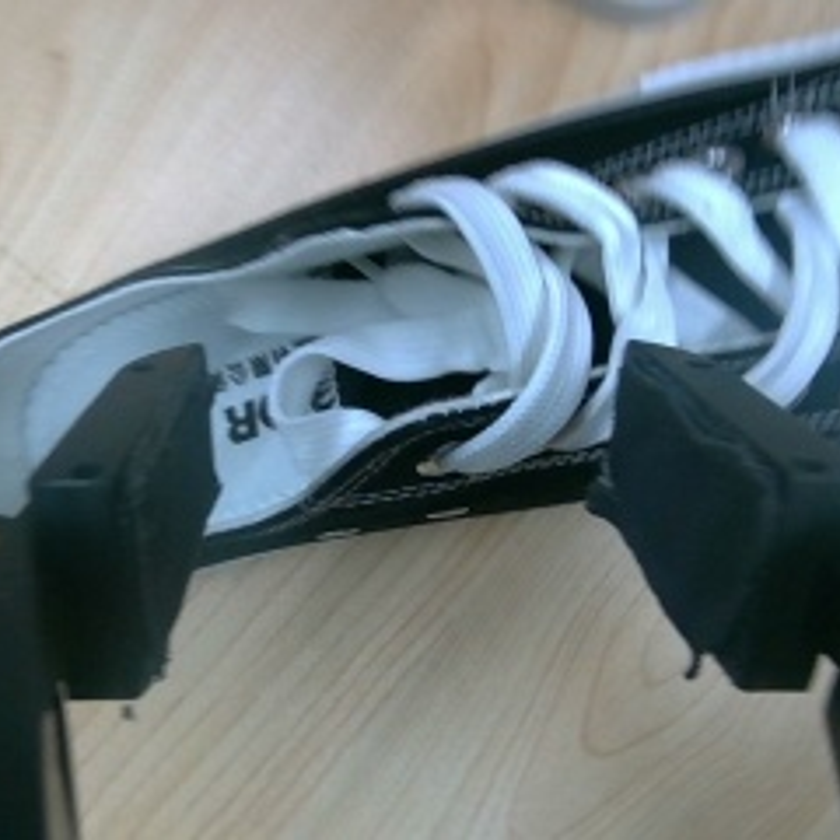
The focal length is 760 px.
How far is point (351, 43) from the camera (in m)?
0.200
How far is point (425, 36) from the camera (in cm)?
19.7
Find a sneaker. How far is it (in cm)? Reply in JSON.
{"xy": [813, 215], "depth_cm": 14.5}
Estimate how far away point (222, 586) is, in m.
0.198
